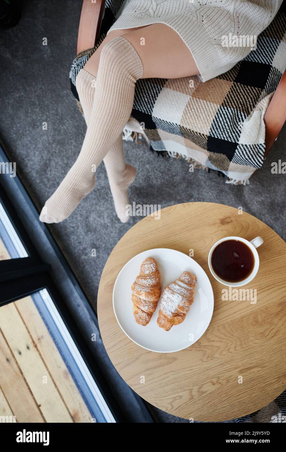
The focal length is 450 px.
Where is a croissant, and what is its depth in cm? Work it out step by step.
Pixel: (146, 291)
Opposite edges: (142, 325), (151, 257)
Size in pixels = √((151 − 142)² + (325 − 257)²) = 69 px
True size ≈ 14.8 cm
Distance = focal length × true size / size in pixels = 450 × 14.8 / 69 = 96.5 cm
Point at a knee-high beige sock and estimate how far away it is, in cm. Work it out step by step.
Pixel: (99, 126)
Opposite edges: (60, 221), (132, 46)
Size in pixels = √((132 − 60)² + (221 − 46)²) = 189 px
True size ≈ 41.7 cm
Distance = focal length × true size / size in pixels = 450 × 41.7 / 189 = 99.3 cm
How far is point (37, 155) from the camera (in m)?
1.506
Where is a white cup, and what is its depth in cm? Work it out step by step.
Pixel: (255, 256)
Opposite edges: (217, 280), (261, 238)
Size in pixels = √((261 − 217)² + (280 − 238)²) = 61 px
True size ≈ 12.6 cm
Distance = focal length × true size / size in pixels = 450 × 12.6 / 61 = 93.0 cm
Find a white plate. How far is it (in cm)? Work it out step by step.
Pixel: (168, 275)
Opposite edges: (150, 250), (176, 351)
Size in pixels = √((176 − 150)² + (351 − 250)²) = 104 px
True size ≈ 22.9 cm
Distance = focal length × true size / size in pixels = 450 × 22.9 / 104 = 99.1 cm
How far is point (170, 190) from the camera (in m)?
1.438
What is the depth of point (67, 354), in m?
1.296
